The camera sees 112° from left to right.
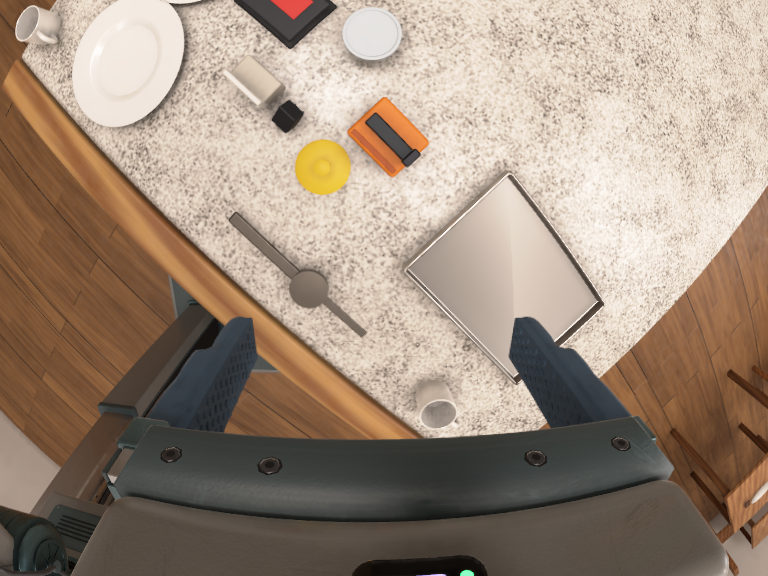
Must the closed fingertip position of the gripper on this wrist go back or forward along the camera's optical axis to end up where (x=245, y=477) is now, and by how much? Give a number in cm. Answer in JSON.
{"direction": "back", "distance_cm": 10.1}

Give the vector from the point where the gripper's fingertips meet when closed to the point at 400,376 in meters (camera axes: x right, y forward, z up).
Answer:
(0.033, 0.616, -0.158)

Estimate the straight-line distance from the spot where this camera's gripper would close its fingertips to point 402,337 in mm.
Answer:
591

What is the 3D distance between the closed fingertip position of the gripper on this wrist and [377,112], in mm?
487

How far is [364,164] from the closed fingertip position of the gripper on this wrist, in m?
0.53

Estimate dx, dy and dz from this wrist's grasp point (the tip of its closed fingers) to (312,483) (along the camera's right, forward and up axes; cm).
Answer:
(-1.3, -10.1, -1.3)

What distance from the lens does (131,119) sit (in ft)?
1.82

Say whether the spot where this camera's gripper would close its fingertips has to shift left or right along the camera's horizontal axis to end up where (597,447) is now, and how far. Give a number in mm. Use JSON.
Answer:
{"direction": "right", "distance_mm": 44}

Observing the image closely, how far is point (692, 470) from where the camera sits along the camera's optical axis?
240.0cm

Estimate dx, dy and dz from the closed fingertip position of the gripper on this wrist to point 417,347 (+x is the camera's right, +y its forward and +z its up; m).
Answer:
(0.065, 0.595, -0.095)

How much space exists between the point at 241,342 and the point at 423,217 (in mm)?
562

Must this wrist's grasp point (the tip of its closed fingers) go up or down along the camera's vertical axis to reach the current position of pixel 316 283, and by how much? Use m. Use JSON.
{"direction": "up", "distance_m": 0.029}

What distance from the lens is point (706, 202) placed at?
0.69m

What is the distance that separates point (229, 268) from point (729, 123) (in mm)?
1172

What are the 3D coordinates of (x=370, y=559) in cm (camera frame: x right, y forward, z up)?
(-0.2, 4.7, -3.9)

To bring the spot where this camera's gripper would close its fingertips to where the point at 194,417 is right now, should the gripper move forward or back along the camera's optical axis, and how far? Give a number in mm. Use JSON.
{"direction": "back", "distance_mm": 67}

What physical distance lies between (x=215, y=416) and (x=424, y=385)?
69.5 cm

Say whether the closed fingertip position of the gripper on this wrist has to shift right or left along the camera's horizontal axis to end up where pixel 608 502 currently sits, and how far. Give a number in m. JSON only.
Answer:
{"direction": "right", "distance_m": 0.039}

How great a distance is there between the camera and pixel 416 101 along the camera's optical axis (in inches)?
23.66

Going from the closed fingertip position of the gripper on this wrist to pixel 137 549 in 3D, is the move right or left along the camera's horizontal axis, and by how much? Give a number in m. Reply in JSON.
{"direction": "left", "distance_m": 0.038}
